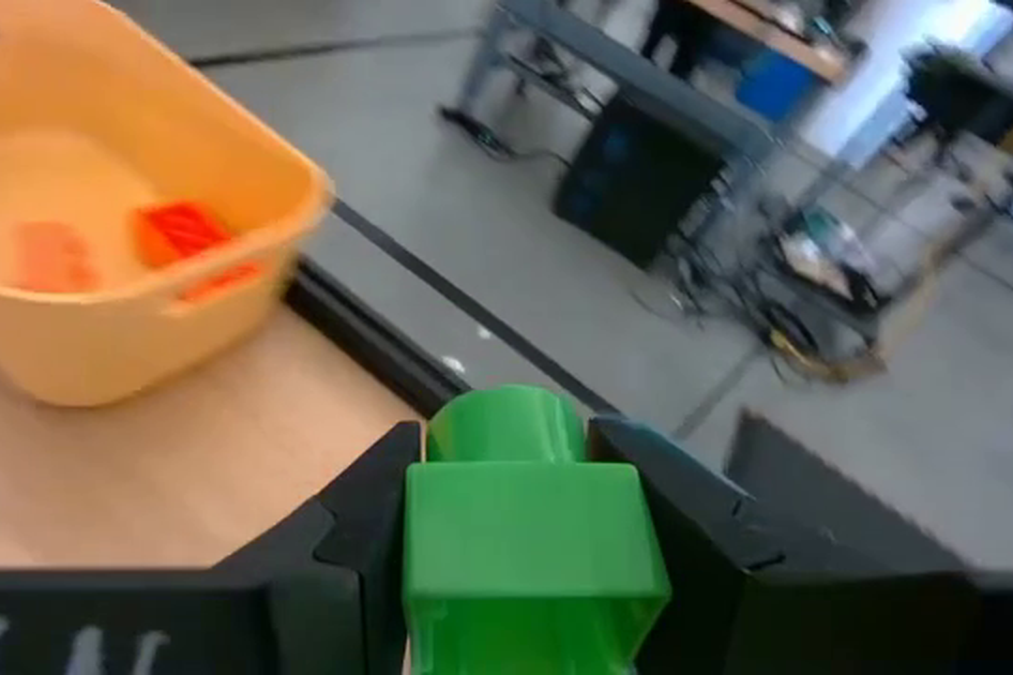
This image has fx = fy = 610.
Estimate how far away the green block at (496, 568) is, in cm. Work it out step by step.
True span ~ 3.1 cm
Opposite edges: (406, 568), (663, 568)
Span in pixels = 663 - 406 = 257 px
Depth = focal length * true span / span in pixels = 610 * 3.1 / 257 = 7.4 cm
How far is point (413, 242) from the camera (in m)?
1.834
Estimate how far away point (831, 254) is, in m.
2.433
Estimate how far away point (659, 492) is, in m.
0.076
